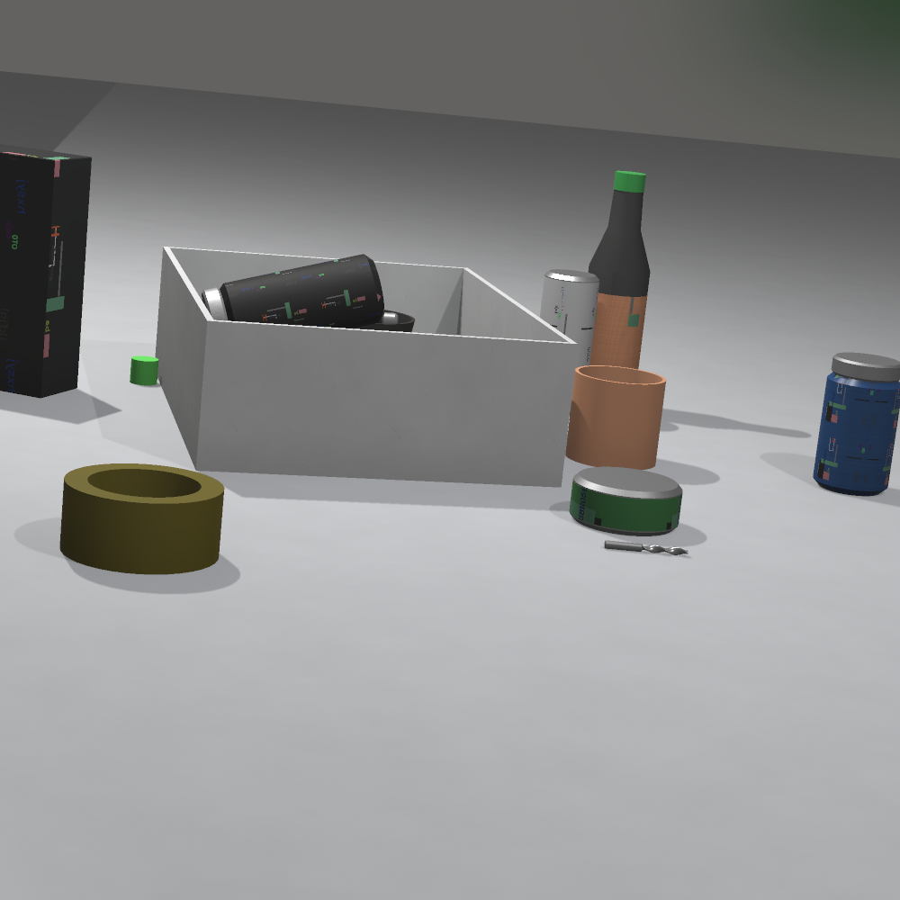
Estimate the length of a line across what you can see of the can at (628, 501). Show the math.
Physical size ≈ 8.3 cm
Endpoints: (571, 494), (679, 508)
Apparent size = sqrt((679 - 571)^2 + (508 - 494)^2) = 109 px
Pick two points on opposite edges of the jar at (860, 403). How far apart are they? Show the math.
Physical size ≈ 12.2 cm
Endpoints: (848, 494), (868, 353)
Apparent size = sqrt((868 - 848)^2 + (494 - 353)^2) = 142 px
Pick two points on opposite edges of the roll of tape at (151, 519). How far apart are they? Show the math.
Physical size ≈ 10.4 cm
Endpoints: (62, 514), (220, 524)
Apparent size = sqrt((220 - 62)^2 + (524 - 514)^2) = 158 px
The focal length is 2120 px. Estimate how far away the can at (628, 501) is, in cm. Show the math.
Depth = focal length * physical size / apparent size = 2120 * 8.3 / 109 = 161.4 cm
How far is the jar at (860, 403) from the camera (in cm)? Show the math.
Depth = focal length * physical size / apparent size = 2120 * 12.2 / 142 = 182.1 cm
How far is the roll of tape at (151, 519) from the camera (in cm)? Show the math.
Depth = focal length * physical size / apparent size = 2120 * 10.4 / 158 = 139.5 cm
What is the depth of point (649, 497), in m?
1.598
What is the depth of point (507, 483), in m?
1.727
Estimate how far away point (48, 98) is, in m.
5.249
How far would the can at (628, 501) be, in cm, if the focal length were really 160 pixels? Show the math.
Depth = focal length * physical size / apparent size = 160 * 8.3 / 109 = 12.2 cm
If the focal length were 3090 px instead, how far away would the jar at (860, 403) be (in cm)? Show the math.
Depth = focal length * physical size / apparent size = 3090 * 12.2 / 142 = 265.5 cm
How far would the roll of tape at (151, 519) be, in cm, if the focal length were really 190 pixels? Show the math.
Depth = focal length * physical size / apparent size = 190 * 10.4 / 158 = 12.5 cm
